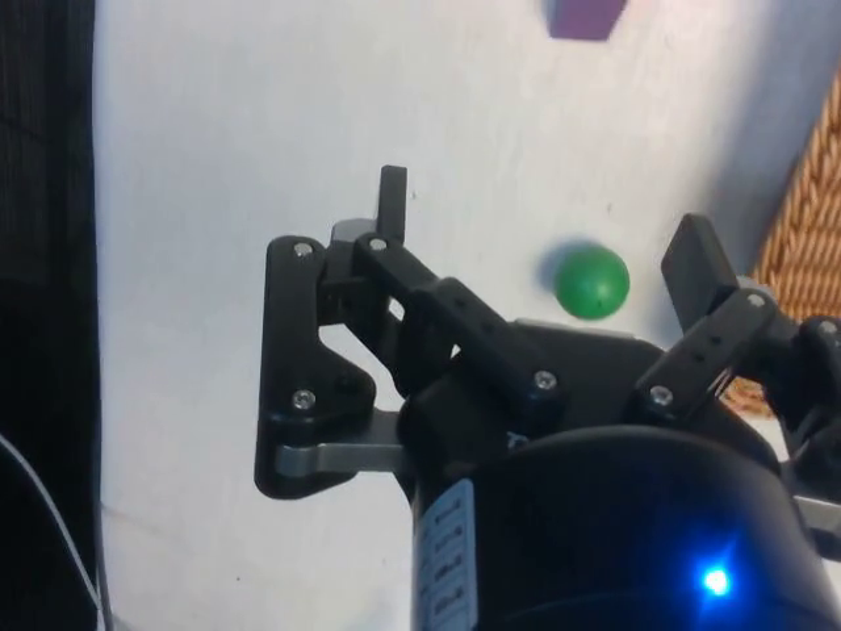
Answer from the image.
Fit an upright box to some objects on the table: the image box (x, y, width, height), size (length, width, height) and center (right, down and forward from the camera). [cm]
green ball: [555, 246, 74, 75]; [4.0, 3.2, 4.0]; [10.0, -2.4, 47.0] cm

